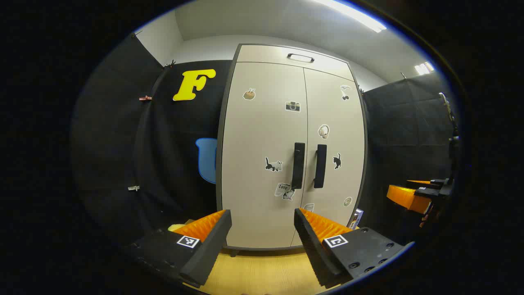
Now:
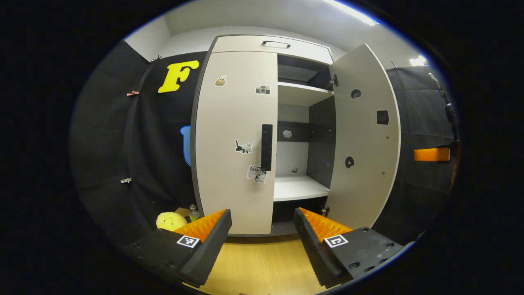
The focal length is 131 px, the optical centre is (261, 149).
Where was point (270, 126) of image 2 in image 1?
[302, 145]
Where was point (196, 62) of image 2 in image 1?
[213, 71]
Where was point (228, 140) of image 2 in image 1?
[257, 157]
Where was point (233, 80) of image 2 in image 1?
[262, 94]
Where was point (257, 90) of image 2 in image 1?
[287, 106]
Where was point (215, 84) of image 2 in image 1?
[243, 96]
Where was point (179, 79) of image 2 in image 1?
[195, 88]
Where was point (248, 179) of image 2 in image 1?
[276, 197]
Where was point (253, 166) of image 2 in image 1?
[282, 184]
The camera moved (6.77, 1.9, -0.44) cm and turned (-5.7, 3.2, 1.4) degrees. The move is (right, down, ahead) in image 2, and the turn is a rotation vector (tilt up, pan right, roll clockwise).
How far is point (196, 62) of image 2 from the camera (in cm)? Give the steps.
Same point in image 1: (213, 71)
Lens distortion: too large to triangulate
Estimated depth ≈ 66.0 cm
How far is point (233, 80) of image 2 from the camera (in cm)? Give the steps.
Same point in image 1: (262, 94)
Lens distortion: too large to triangulate
Estimated depth ≈ 36.1 cm
